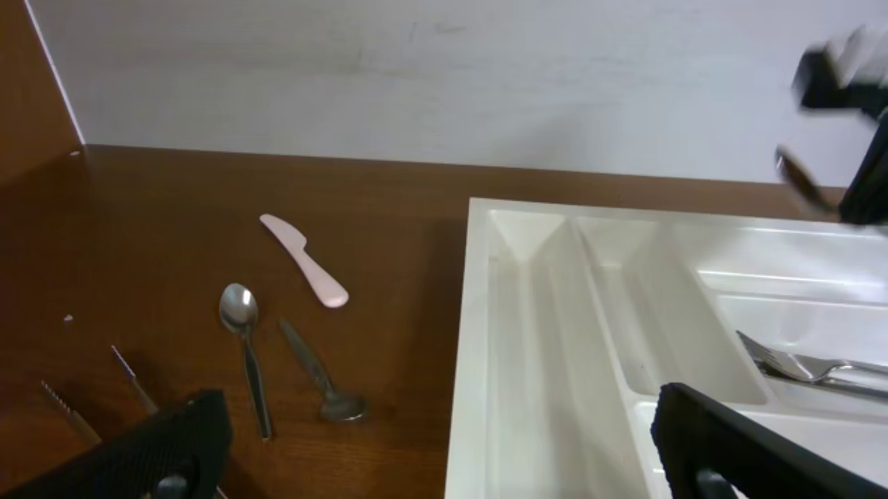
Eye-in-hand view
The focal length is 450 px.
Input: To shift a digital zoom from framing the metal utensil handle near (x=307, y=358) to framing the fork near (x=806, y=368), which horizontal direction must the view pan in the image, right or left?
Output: right
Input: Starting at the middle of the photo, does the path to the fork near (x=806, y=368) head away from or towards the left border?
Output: away from
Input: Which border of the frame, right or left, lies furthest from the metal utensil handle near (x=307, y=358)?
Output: right
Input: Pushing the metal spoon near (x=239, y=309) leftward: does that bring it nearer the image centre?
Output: no
